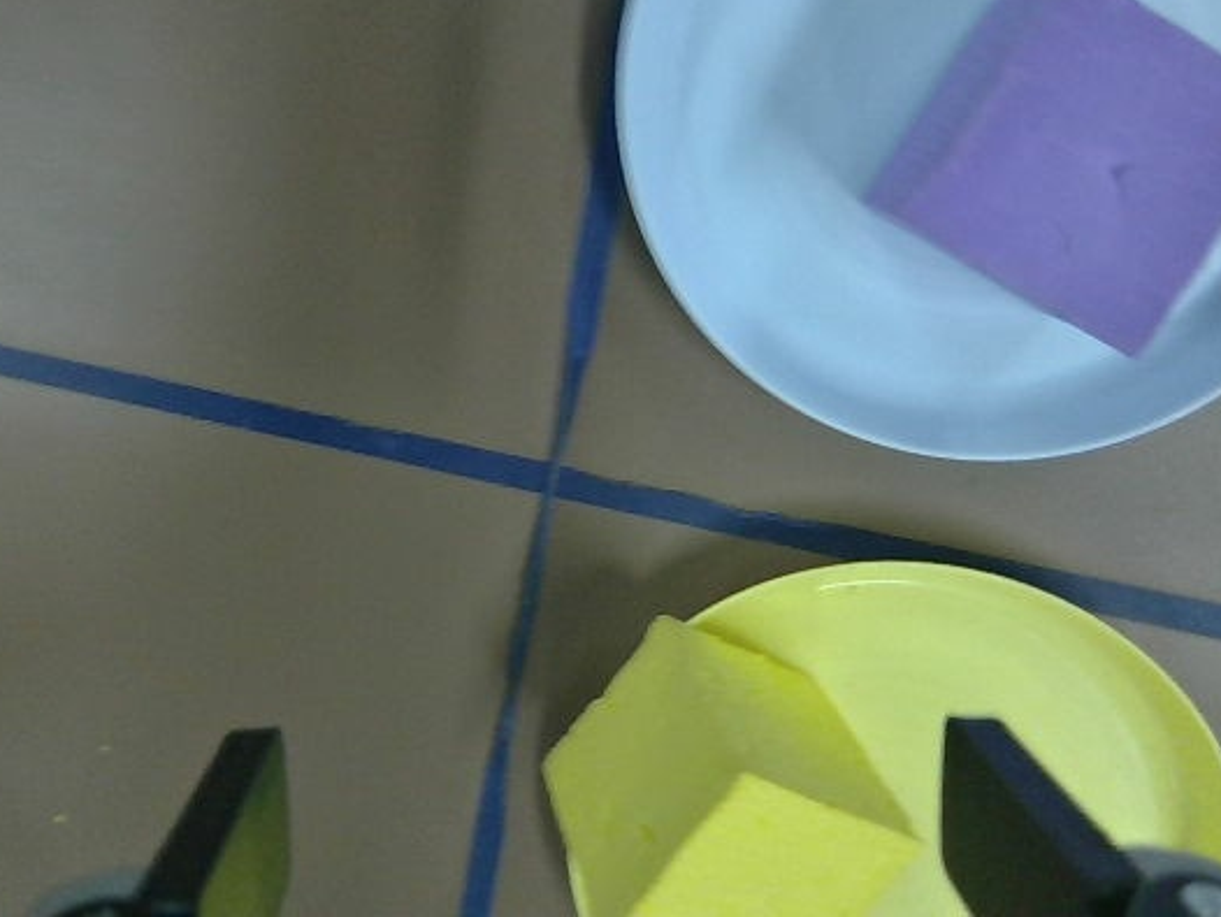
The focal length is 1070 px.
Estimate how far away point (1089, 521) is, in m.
0.305
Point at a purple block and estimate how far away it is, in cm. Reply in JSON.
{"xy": [1082, 152], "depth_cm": 23.7}
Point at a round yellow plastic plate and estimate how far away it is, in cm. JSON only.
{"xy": [911, 644], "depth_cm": 31.7}
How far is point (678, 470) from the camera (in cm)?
32.0
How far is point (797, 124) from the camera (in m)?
0.294
